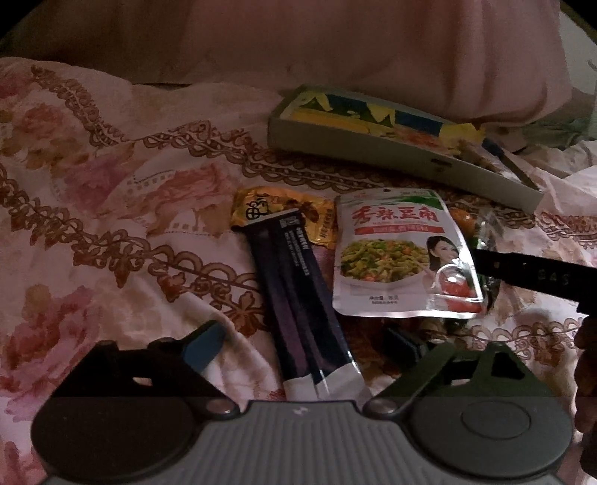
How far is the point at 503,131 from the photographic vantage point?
1.451ft

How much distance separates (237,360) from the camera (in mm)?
135

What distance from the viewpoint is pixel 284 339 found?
0.14 metres

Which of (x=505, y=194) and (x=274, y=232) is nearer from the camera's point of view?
(x=274, y=232)

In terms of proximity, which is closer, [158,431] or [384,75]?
[158,431]

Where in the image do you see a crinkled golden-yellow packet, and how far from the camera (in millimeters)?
[286,201], 232 millimeters

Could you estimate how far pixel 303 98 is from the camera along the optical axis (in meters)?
0.42

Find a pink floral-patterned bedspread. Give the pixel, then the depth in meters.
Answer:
(112,209), 0.221 meters

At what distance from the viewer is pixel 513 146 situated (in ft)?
1.46

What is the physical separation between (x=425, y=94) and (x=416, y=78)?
0.04 m

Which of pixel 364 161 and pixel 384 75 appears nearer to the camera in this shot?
pixel 364 161

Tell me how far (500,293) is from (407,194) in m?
0.12

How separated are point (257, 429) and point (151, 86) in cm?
54.2

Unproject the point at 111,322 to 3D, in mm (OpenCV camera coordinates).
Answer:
(-118, 40, 139)

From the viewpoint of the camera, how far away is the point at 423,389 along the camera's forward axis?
0.07 m

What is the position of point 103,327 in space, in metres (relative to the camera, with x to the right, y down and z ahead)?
(-0.125, 0.043, 0.137)

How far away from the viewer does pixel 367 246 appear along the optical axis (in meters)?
0.18

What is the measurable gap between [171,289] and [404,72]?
1.829 ft

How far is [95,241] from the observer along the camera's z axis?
18.9cm
